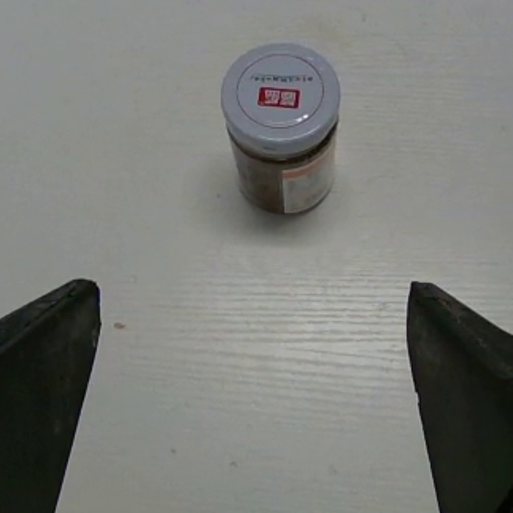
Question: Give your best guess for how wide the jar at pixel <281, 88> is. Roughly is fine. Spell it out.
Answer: two inches

